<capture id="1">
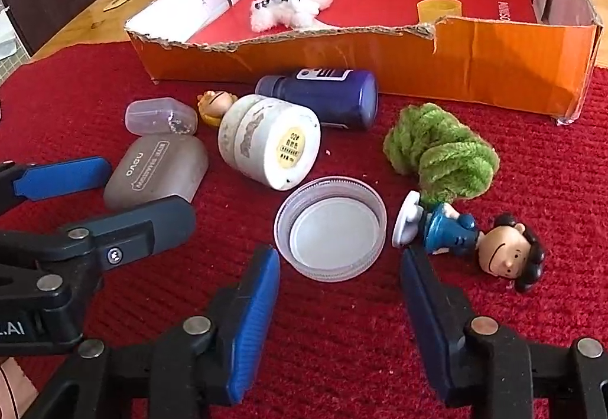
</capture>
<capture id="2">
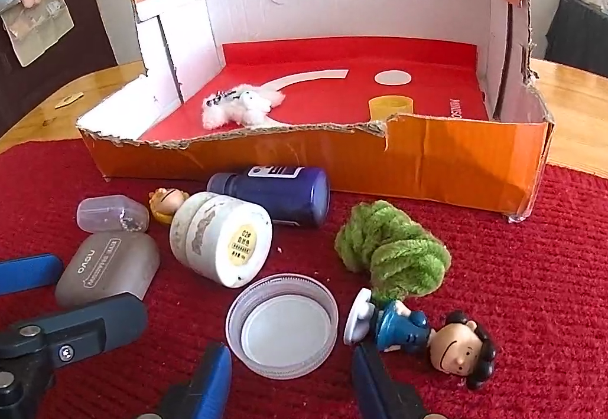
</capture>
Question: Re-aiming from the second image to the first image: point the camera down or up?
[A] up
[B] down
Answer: B

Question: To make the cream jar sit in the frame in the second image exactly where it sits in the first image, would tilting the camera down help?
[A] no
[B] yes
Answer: B

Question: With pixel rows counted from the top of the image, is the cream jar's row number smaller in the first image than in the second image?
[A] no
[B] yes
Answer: B

